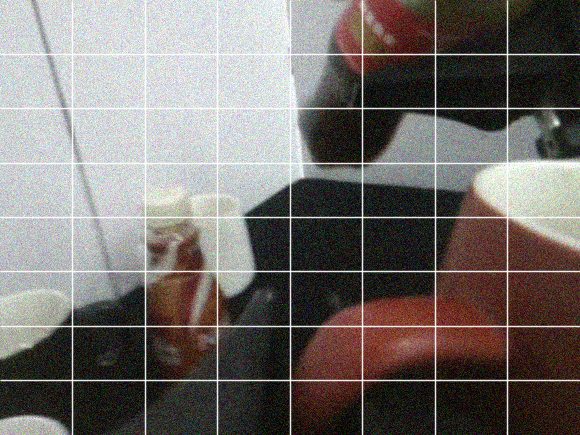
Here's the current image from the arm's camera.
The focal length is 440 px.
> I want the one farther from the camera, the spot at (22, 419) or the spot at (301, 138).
the spot at (301, 138)
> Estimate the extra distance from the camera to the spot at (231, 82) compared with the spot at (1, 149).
24.7 centimeters
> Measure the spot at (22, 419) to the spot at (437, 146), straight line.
60.3 centimeters
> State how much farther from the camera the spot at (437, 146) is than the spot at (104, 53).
22.7 centimeters
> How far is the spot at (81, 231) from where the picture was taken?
44.1 centimeters
